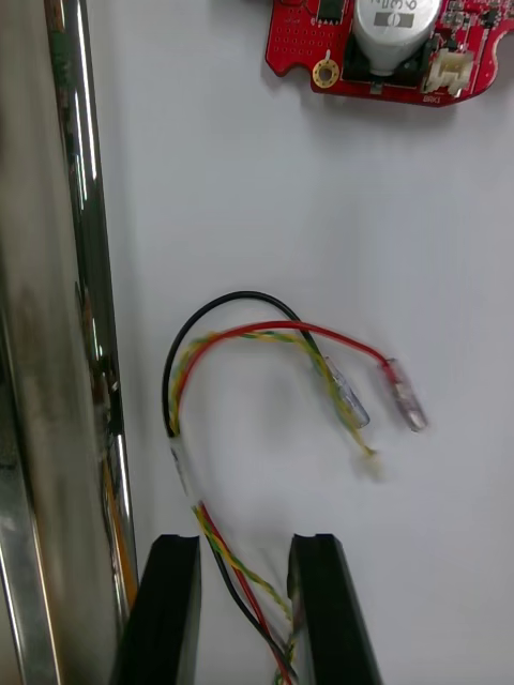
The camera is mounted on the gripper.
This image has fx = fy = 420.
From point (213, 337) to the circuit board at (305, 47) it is seven centimetres.
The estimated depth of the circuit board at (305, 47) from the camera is ten centimetres.
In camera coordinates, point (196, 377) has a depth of twelve centimetres.
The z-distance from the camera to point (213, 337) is twelve centimetres.
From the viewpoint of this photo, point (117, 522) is thirteen centimetres away.
